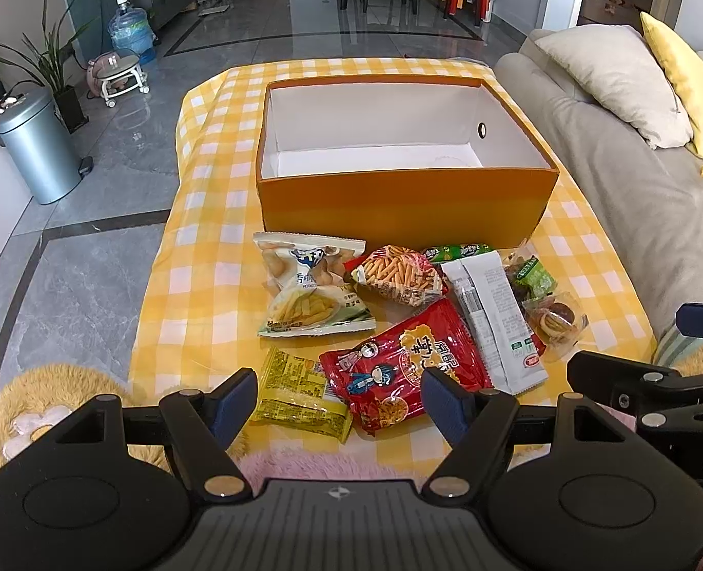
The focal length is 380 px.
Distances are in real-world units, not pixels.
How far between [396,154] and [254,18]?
8.768ft

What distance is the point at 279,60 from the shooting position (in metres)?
1.733

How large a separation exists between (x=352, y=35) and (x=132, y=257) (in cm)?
190.7

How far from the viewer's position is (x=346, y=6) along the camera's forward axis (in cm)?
243.2

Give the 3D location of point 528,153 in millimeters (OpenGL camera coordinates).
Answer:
(201, 148, -382)

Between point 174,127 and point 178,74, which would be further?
point 178,74

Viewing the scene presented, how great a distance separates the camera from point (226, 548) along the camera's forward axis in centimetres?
4.4

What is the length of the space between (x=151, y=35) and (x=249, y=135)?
83.78 inches

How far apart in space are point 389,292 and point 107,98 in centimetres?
193.4

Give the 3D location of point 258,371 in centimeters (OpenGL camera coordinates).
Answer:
(-8.2, -7.6, -32.8)

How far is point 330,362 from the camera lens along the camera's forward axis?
31.8 cm

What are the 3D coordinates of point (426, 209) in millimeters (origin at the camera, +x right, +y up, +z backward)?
(71, 72, -353)

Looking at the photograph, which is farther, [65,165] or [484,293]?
[65,165]

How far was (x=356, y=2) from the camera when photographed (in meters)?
2.529

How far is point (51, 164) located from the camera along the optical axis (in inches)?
39.28

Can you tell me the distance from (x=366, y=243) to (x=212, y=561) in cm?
35.5

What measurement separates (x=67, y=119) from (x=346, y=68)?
4.989 feet

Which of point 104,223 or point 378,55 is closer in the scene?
point 104,223

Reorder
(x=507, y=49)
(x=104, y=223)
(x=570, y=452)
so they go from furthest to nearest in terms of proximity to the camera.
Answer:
(x=507, y=49), (x=104, y=223), (x=570, y=452)

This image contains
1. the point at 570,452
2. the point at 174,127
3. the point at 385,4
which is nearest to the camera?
the point at 570,452

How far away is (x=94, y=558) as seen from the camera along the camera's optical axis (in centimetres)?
3.5

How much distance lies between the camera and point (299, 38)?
6.438ft

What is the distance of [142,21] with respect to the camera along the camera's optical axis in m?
1.667
